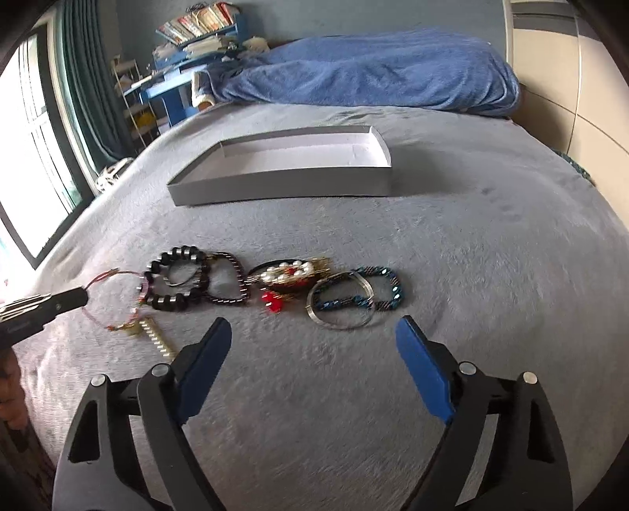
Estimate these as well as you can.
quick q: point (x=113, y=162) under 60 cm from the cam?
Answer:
no
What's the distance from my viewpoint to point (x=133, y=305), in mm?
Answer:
Roughly 192 mm.
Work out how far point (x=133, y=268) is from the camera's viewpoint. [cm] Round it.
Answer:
About 23 cm from the camera.
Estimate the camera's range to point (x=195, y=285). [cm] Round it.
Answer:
It's roughly 19 cm from the lens.
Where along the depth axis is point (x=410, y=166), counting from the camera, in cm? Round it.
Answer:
32 cm, roughly.
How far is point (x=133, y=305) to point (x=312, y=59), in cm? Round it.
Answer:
I get 118 cm.
